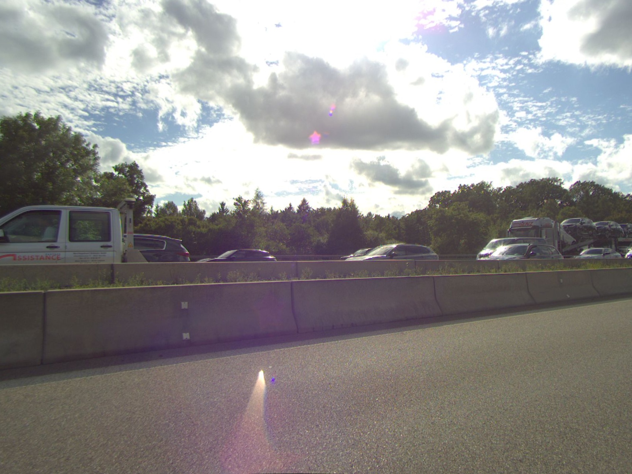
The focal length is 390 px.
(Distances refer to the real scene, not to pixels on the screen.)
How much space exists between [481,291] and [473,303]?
586mm

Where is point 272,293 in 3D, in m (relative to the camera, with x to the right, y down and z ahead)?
(-0.72, 0.89, 6.33)

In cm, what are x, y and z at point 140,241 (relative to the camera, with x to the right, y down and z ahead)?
(-358, 9, 778)

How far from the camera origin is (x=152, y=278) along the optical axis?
6.49 meters

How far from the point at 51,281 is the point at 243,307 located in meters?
2.81

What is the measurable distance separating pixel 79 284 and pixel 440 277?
6905mm

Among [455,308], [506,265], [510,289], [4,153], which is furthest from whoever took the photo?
[4,153]

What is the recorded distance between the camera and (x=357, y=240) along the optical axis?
4341 centimetres

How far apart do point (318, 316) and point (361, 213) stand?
3958 cm

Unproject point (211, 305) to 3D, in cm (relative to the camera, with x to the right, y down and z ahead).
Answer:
(-157, 98, 576)

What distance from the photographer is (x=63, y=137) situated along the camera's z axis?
97.0 ft

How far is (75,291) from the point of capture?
15.8 feet

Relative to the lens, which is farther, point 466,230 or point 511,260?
point 466,230

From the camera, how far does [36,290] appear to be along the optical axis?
181 inches

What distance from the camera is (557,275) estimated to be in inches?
448

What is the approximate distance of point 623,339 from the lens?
6.42 m

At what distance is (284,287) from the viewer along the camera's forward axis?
6.47 m

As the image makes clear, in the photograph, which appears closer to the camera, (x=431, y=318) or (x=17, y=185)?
(x=431, y=318)

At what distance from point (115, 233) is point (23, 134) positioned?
2637 centimetres

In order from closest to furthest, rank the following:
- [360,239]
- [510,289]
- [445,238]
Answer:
[510,289] → [360,239] → [445,238]

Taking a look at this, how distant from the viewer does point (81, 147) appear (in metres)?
32.5

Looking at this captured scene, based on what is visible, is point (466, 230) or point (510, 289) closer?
point (510, 289)

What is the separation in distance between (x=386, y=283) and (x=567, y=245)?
30.7 m
